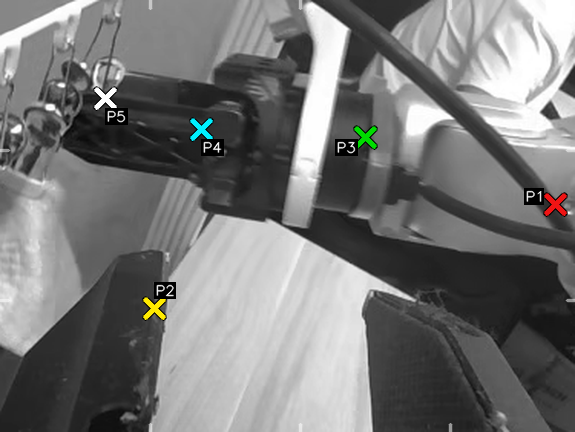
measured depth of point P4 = 21.1 centimeters
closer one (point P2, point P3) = point P2
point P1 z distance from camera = 21.0 centimeters
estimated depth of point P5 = 21.1 centimeters
